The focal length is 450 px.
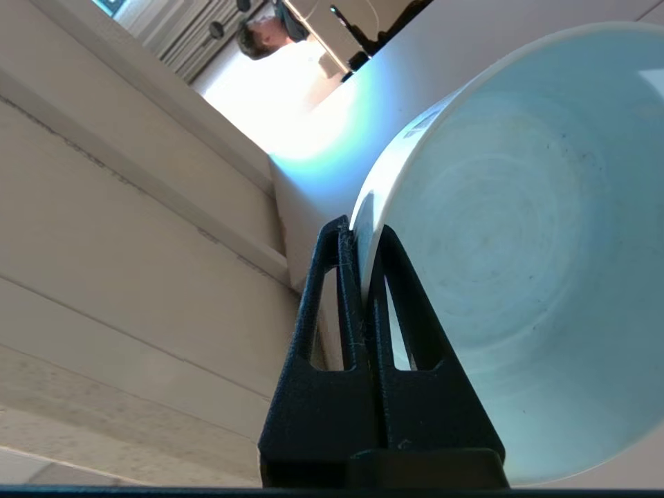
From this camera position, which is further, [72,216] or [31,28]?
[31,28]

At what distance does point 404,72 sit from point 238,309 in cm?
43.1

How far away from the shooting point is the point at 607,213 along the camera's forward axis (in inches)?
7.01

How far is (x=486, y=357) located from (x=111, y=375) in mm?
253

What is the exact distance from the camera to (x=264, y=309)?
513mm

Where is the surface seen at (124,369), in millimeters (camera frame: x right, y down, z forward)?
(-151, 88, 320)

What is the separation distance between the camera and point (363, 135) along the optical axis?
2.092ft

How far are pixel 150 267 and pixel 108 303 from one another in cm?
6.9

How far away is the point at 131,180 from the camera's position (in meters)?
0.451

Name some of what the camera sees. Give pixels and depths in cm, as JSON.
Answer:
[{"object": "dish", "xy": [537, 249], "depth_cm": 18.3}]

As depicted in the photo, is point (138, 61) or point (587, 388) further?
point (138, 61)

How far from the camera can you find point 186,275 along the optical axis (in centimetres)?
44.2

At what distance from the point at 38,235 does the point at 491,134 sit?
0.321 m

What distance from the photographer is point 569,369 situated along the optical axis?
182 millimetres

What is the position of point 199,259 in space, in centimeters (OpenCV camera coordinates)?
(-14.1, 1.2, 47.4)

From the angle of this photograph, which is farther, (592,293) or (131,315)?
(131,315)

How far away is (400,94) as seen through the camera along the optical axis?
25.12 inches

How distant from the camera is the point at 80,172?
40.0 cm
